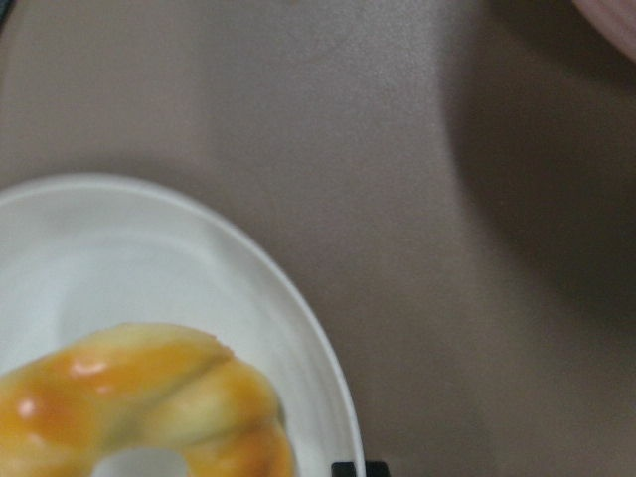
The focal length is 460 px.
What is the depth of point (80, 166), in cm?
18.3
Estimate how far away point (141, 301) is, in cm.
17.6
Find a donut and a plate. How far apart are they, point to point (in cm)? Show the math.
Donut: pixel (153, 385), depth: about 14.9 cm
Plate: pixel (102, 252), depth: about 17.8 cm
Gap in the image plane: about 5.1 cm
Depth gap = 17.8 - 14.9 = 2.9 cm
Total distance = sqrt(gap in the image plane^2 + depth gap^2) = sqrt(5.1^2 + 2.9^2) = 5.9 cm
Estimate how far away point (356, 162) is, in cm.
16.5
